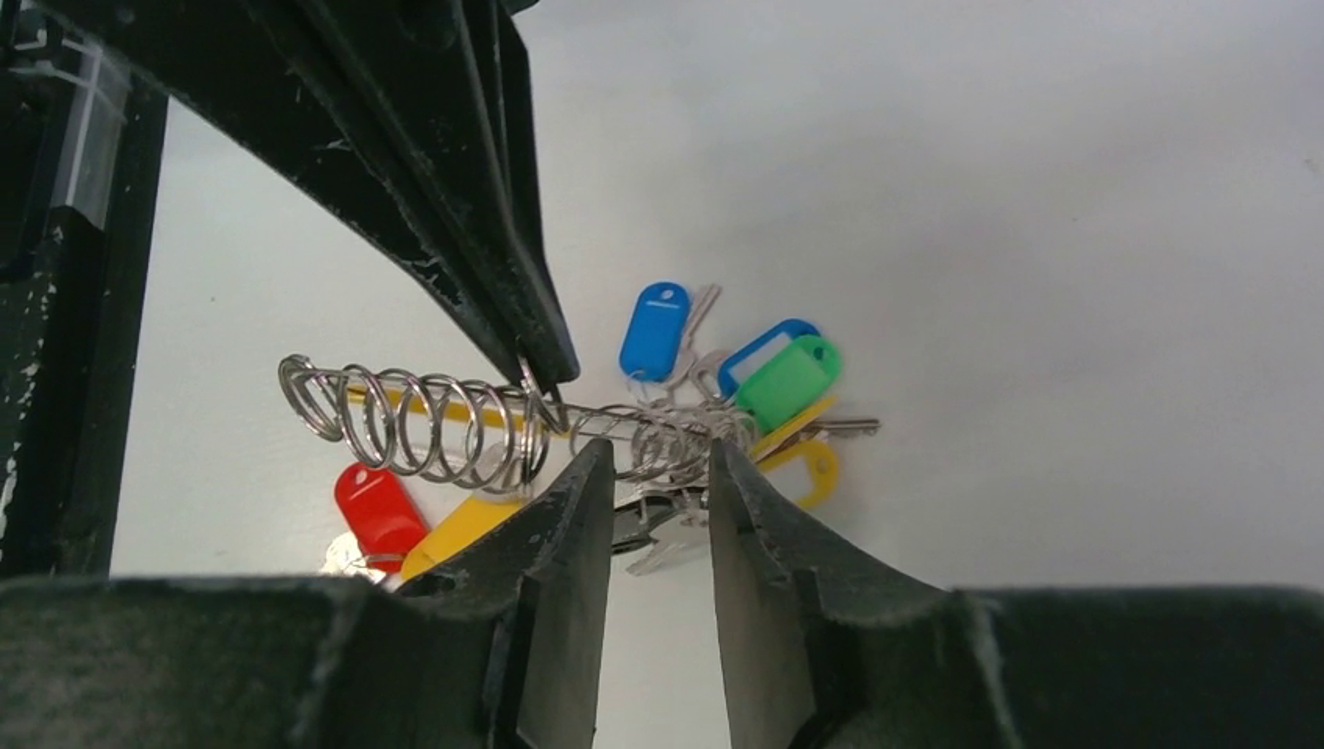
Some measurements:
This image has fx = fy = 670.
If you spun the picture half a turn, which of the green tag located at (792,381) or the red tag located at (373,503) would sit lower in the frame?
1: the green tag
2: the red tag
1: the green tag

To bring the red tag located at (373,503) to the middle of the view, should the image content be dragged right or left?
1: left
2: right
2: right

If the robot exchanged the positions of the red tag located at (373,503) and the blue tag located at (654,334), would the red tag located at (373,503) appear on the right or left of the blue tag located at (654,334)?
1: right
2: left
1: right

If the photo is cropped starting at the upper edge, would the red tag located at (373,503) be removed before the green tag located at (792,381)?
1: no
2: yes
1: no

